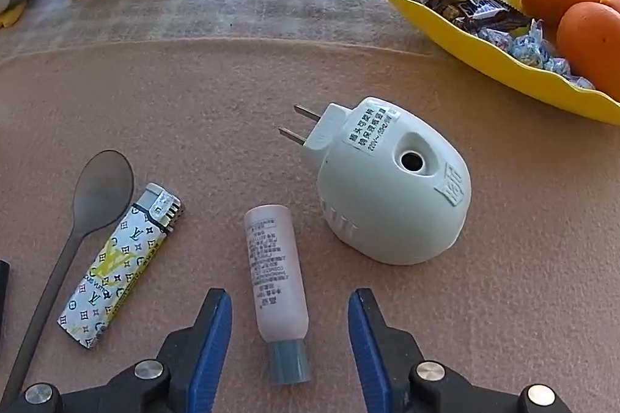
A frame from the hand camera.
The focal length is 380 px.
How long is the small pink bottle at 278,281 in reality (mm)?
72 mm, roughly.
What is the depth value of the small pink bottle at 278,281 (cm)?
About 14.0 cm.
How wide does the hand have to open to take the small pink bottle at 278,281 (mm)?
It's about 20 mm across.
